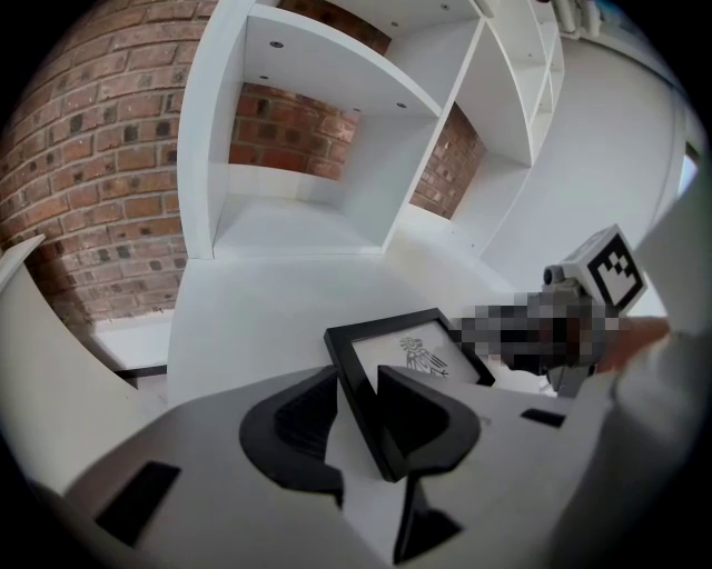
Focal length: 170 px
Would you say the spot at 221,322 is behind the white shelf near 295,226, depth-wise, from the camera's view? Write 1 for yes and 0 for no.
0
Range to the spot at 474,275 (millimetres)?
454mm
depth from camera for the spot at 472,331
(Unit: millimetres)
150mm
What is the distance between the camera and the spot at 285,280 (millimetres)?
174mm
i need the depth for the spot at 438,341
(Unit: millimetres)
160mm
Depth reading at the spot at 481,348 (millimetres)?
141mm
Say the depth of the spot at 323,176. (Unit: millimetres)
439mm
